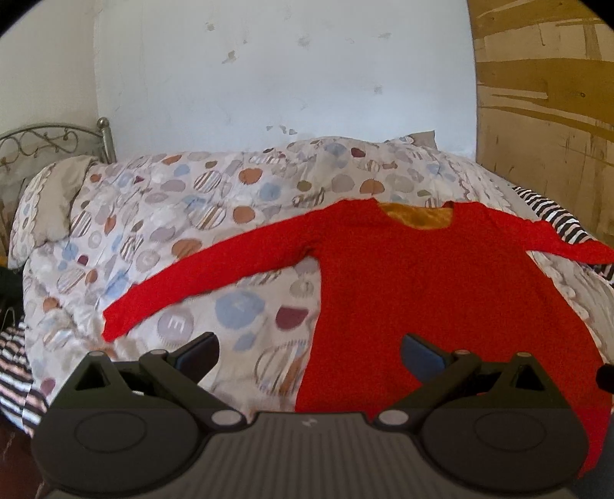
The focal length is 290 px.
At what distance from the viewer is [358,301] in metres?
0.354

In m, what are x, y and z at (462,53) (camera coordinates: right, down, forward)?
(0.863, -1.215, 1.104)

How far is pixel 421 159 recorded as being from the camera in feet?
2.489

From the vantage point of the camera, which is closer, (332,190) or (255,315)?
(255,315)

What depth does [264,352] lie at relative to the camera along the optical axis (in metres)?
0.317

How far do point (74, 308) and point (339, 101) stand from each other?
4.842 ft

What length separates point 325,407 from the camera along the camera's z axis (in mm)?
242

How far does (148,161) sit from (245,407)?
830 mm

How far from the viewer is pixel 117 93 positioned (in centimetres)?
125.1

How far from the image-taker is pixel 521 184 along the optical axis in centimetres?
103.5

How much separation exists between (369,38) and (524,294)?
1.497 meters

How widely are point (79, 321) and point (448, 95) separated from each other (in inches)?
72.52

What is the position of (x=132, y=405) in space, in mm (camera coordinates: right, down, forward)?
(-45, 35, 56)

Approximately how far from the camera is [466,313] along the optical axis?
0.311 metres

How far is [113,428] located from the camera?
0.150 ft

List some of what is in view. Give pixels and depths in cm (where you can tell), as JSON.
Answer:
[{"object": "pillow", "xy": [58, 200]}, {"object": "patterned duvet", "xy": [200, 215], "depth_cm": 57.5}, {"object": "red dress", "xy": [434, 292], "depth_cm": 35.2}]

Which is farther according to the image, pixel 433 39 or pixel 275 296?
pixel 433 39

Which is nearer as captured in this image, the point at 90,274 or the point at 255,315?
the point at 255,315
